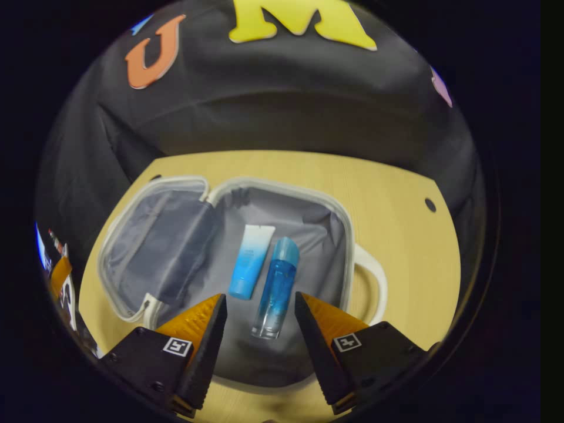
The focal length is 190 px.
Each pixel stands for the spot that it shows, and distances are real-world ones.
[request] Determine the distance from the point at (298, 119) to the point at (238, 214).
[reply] approximately 11.9 in
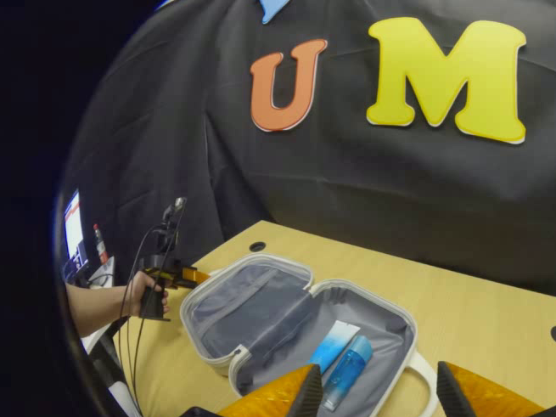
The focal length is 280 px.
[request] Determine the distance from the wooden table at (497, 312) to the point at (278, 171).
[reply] approximately 33.5 in
